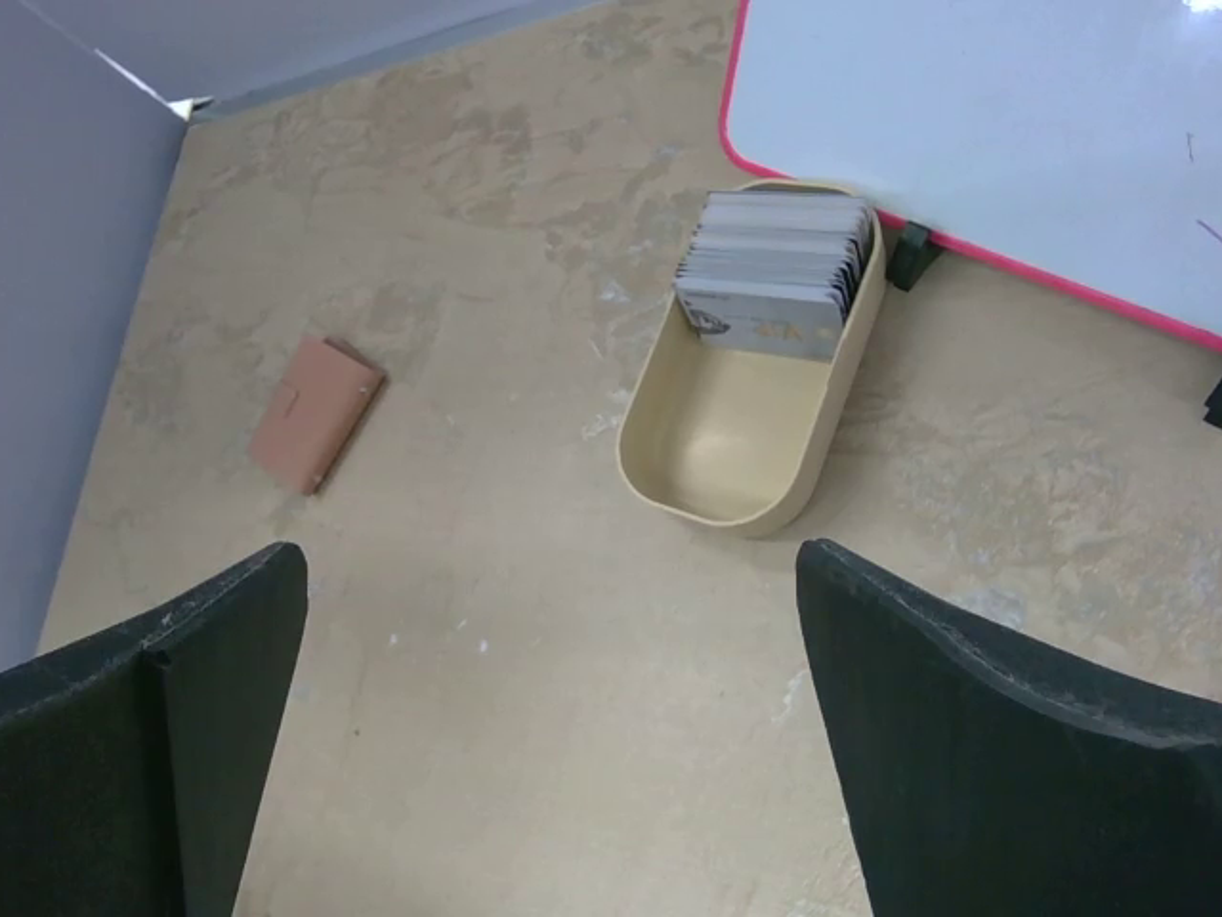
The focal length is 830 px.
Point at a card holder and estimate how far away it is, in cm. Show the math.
Pixel: (317, 411)
Edges: (272, 477), (352, 349)
Span in the image = √((352 − 272)² + (477 − 349)²) = 151 px
True span ≈ 11.2 cm
Depth = focal length × true span ÷ span in the image = 830 × 11.2 ÷ 151 = 61.6 cm
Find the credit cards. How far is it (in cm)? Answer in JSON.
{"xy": [774, 276], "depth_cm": 41.2}
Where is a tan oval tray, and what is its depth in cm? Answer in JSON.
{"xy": [728, 449], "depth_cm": 46.0}
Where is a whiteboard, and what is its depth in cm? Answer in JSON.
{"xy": [1053, 132], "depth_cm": 35.5}
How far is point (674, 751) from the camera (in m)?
0.43
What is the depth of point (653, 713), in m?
0.44
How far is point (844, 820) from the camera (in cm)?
38.5
